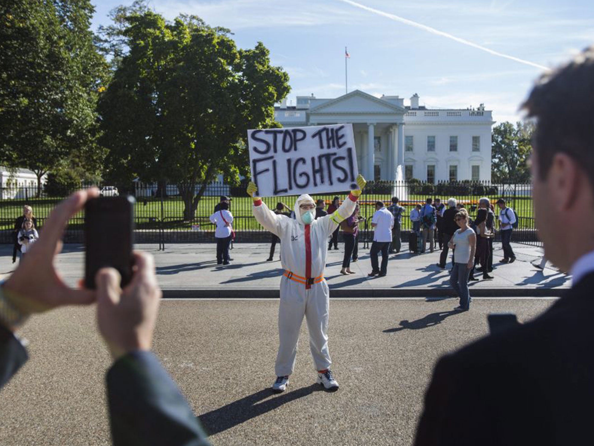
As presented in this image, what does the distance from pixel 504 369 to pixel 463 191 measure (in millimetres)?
24440

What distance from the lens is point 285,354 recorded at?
224 inches

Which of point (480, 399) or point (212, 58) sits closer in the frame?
point (480, 399)

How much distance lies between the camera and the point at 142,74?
985 inches

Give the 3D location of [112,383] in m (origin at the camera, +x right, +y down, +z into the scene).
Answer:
(-0.33, 0.29, 1.01)

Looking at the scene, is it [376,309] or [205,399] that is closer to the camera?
[205,399]

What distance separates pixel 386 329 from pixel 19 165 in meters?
32.1

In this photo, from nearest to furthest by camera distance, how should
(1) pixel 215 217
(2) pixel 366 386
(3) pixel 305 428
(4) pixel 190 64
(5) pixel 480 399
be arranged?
1. (5) pixel 480 399
2. (3) pixel 305 428
3. (2) pixel 366 386
4. (1) pixel 215 217
5. (4) pixel 190 64

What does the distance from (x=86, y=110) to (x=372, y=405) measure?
24751 mm

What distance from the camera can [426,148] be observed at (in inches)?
2946

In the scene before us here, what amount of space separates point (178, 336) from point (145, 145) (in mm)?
18298

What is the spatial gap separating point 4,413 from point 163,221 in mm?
15155

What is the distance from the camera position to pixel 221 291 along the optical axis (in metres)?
11.2

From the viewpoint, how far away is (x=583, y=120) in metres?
1.02

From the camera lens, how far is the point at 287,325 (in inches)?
226

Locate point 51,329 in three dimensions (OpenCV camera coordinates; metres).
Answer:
(-3.61, 1.57, 8.16)

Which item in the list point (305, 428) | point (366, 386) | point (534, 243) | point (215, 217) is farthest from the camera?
point (534, 243)

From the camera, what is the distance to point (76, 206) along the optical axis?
3.91 ft

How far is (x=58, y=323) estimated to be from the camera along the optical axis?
8.59 metres

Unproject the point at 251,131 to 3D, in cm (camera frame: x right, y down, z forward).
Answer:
(-54, -108, 663)

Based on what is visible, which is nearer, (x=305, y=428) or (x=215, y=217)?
(x=305, y=428)

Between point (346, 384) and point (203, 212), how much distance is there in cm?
2514

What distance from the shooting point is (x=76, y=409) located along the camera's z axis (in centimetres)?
504
